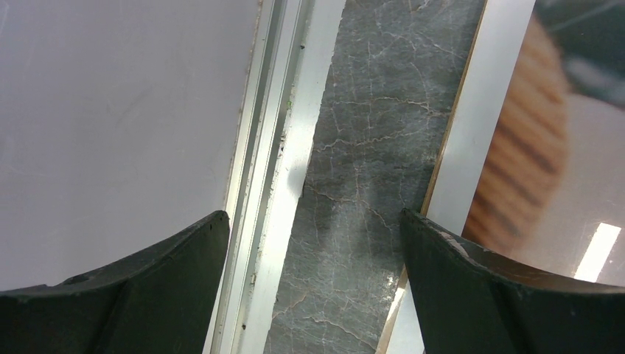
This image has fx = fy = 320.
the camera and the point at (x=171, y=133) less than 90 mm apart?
No

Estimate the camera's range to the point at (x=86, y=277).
That's 77 mm.

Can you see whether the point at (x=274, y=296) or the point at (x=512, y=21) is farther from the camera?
That would be the point at (x=274, y=296).

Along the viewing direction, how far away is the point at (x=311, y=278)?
The camera is 177 mm from the point at (x=311, y=278).

